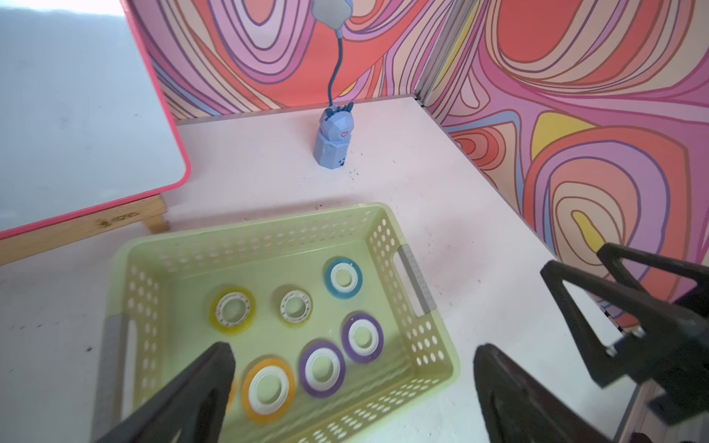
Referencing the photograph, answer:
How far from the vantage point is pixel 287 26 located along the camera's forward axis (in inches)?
17.38

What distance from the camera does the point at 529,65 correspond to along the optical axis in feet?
1.78

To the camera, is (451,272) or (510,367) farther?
(451,272)

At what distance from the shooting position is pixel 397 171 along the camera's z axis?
0.51 m

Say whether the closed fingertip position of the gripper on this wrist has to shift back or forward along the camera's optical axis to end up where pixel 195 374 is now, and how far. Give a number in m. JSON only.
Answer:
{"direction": "back", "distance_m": 0.019}

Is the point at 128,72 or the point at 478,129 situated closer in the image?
the point at 128,72

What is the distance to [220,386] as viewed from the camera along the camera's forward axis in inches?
3.43

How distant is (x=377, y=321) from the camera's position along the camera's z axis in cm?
33.8

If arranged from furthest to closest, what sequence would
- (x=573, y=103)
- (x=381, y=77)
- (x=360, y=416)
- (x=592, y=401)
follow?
(x=381, y=77) > (x=573, y=103) > (x=592, y=401) > (x=360, y=416)

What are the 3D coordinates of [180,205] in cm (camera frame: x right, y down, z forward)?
(-24.7, -1.7, 34.8)

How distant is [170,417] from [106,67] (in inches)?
12.44

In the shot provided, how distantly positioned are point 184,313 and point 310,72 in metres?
0.47

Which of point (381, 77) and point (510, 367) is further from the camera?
point (381, 77)

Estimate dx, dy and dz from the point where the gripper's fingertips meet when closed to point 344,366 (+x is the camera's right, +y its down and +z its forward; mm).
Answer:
(-13, 114, 197)

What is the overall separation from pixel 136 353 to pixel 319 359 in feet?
0.57

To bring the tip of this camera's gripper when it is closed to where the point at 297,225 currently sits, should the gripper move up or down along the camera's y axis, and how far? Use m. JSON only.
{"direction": "up", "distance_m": 0.042}

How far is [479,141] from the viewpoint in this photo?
26.67 inches

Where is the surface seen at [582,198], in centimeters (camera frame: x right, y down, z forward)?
(48.0, -4.0, 52.3)

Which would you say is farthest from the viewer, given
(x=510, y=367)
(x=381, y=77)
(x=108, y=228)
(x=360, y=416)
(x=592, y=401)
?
(x=381, y=77)

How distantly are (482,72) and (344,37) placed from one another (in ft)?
1.19

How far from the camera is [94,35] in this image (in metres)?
0.23

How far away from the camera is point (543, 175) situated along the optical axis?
1.873 feet

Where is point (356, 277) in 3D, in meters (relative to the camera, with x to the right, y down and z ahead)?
(0.002, 0.081, 0.360)

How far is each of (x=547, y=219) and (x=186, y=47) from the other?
2.593ft

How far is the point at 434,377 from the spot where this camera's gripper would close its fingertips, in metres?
0.22

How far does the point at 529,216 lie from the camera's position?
2.030 feet

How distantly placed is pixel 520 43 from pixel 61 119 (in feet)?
2.50
